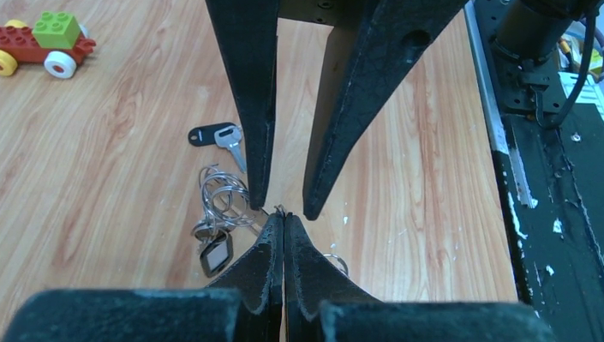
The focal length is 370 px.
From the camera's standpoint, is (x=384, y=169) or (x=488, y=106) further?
(x=488, y=106)

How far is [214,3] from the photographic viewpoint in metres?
0.088

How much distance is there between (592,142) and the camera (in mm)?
375

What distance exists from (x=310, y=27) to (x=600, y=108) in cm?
33.0

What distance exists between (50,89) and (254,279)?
40.6 centimetres

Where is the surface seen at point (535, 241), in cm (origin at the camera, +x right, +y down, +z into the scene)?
(19.9, 6.0, 31.9)

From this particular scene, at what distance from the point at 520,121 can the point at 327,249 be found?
0.828 feet

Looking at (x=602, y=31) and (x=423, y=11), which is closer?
(x=423, y=11)

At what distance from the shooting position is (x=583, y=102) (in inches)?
16.03

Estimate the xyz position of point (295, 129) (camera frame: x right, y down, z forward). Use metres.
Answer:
(-0.007, -0.040, 0.368)

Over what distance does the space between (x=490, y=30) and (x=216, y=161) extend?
0.364 m

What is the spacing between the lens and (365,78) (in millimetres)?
106

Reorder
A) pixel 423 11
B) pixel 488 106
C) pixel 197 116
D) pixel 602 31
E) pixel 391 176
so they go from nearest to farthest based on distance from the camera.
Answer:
pixel 423 11
pixel 391 176
pixel 197 116
pixel 488 106
pixel 602 31

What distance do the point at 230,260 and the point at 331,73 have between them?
8.12 inches

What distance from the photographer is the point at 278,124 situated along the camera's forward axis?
1.216 feet

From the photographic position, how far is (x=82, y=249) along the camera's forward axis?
0.291 metres

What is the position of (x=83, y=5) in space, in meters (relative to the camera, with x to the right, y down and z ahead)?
(-0.277, -0.209, 0.459)

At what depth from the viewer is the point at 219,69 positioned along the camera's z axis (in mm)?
408

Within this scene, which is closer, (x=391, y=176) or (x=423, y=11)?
(x=423, y=11)

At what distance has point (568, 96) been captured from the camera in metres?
0.407

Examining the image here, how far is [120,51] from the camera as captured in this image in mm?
417

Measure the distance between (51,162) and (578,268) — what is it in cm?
46.7

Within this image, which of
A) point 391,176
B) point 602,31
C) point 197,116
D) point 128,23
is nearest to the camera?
point 391,176
